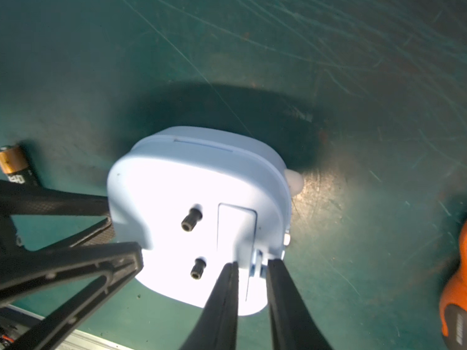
Input: State the lateral offset of the alarm at (x=196, y=189) with respect to the gripper tips. Use m. Reply in plain English.
Output: With respect to the gripper tips, the lateral displacement of the alarm at (x=196, y=189) is 0.028 m to the left.
Input: Looking down the gripper's axis, how far ahead of the tips is the alarm at (x=196, y=189), in m? Reply in plain English.
Output: To be level with the alarm at (x=196, y=189), the gripper must still advance 0.013 m.
Input: Must the jaws be moved left so they line up with the battery at (x=14, y=164)? Answer yes or no.
Output: Yes.
Input: in my own camera frame should I move up or down so I'm pointing straight at the alarm at (x=196, y=189)
Reply in plain English.
Output: In the wrist camera image, pointing straight at the alarm at (x=196, y=189) requires the gripper to move up.
Input: How much does the wrist need to advance for the fingertips to be even with the battery at (x=14, y=164), in m? Reply in plain English.
Output: Measured along the approach axis, the fingertips are short of the battery at (x=14, y=164) by 0.070 m.
